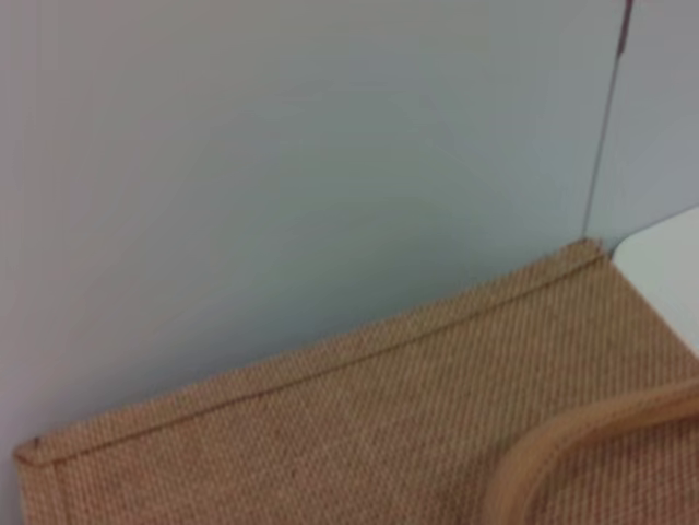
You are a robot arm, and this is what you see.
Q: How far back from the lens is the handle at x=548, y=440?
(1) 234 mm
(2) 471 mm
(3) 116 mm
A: (1)
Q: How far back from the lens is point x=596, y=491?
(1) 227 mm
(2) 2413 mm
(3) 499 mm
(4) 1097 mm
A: (1)
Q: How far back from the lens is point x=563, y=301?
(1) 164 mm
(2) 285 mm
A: (2)
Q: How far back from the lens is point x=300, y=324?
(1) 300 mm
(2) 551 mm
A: (1)
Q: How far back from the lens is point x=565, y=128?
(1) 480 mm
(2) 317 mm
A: (2)
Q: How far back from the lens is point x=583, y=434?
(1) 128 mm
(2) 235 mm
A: (2)
